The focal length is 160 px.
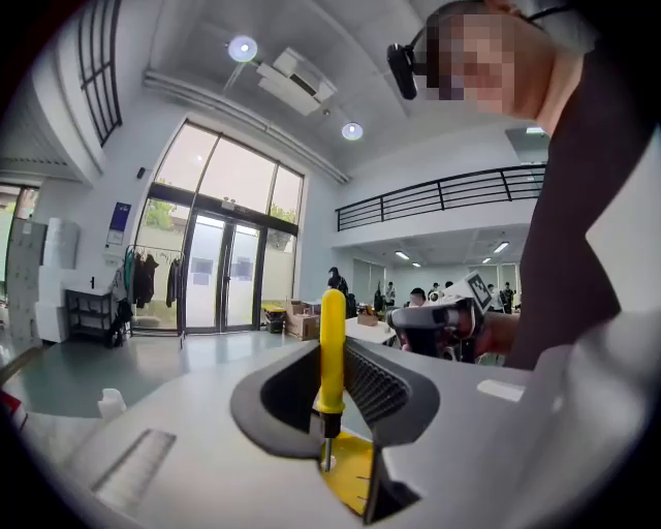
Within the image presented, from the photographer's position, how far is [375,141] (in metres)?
4.159

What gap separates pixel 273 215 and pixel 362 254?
374.0cm

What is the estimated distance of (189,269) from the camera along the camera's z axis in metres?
2.328

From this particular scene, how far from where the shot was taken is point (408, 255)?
5211mm

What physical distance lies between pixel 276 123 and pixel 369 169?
304.0cm

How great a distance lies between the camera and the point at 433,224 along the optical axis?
3.002m

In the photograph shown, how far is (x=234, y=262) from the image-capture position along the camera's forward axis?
3.008 meters

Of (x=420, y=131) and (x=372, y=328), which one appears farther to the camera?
(x=420, y=131)

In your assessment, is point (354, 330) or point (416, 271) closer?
point (354, 330)

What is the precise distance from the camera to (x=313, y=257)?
14.133 feet

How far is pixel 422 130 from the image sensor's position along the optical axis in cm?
321.2

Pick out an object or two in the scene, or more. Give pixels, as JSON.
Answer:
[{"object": "yellow handle", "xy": [333, 346]}]

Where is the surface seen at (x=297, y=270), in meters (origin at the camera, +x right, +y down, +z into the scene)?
(-0.849, 0.174, 3.997)

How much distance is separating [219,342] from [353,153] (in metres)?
6.490

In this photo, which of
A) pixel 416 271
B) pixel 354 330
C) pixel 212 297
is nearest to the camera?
pixel 354 330

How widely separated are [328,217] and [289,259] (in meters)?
1.891

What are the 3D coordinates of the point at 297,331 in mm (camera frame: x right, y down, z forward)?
(-691, 1437, 3112)

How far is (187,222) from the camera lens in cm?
226.0
